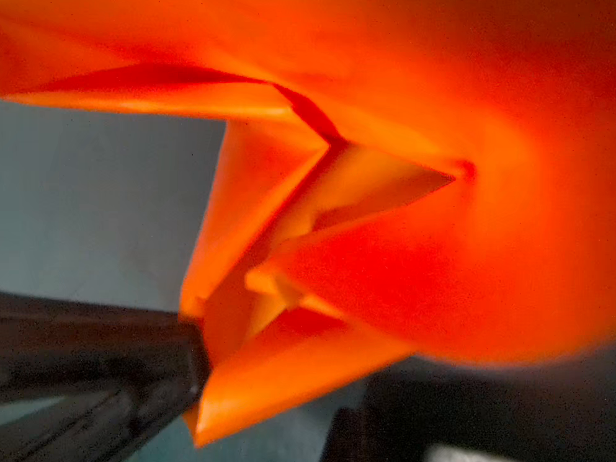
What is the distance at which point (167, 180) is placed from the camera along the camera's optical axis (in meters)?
0.17

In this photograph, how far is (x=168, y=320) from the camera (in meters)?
0.10

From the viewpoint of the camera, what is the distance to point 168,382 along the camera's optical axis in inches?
3.69

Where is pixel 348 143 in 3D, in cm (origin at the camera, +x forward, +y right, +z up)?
(9.0, 1.0, 1.8)

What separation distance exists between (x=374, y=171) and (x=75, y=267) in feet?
0.65

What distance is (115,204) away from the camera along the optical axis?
20.6cm

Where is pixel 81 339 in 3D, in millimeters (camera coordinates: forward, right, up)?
(86, -42, -18)

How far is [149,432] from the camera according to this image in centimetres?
9.8

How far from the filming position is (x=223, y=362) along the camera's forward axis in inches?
3.83

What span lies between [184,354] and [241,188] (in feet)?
0.12

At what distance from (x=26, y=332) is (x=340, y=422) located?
59 millimetres

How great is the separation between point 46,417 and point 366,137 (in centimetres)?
8.2

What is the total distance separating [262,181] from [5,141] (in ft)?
1.18

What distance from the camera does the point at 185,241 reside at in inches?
6.32

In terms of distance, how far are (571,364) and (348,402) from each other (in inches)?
2.05

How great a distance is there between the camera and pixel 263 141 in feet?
0.33

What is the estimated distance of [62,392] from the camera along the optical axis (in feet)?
0.28

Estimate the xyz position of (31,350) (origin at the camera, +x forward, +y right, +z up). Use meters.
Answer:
(0.081, -0.047, -0.019)
